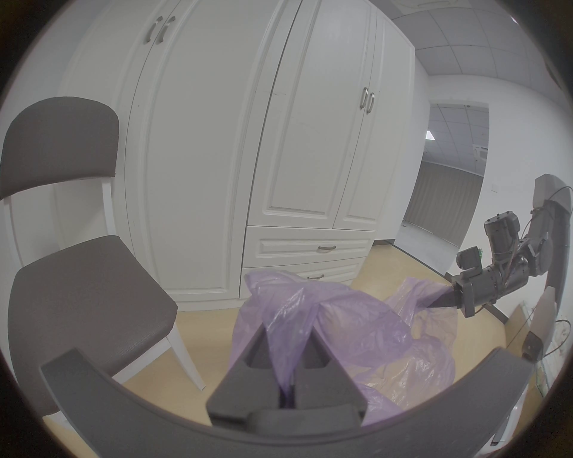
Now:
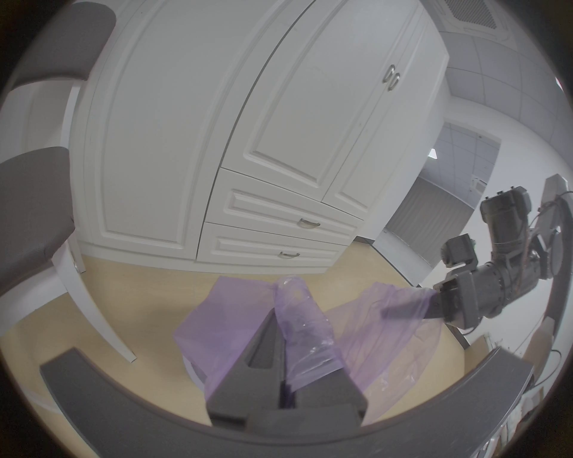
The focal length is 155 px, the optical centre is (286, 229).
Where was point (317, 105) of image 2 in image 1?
[310, 155]
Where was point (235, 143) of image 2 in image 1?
[254, 205]
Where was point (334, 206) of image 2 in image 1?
[345, 228]
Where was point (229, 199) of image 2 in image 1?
[258, 247]
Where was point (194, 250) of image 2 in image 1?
[237, 291]
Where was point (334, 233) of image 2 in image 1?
[350, 249]
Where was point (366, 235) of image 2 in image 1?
[385, 236]
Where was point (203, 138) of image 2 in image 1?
[229, 208]
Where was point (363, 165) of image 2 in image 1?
[362, 187]
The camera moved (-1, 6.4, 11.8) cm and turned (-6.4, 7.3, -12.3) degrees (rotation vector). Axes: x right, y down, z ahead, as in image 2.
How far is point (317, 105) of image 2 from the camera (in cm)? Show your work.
Same point in image 1: (310, 155)
Lens distortion: too large to triangulate
Estimated depth: about 37.8 cm
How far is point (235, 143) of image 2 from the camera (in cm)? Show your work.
Same point in image 1: (254, 205)
Lens distortion: too large to triangulate
Estimated depth: about 36.7 cm
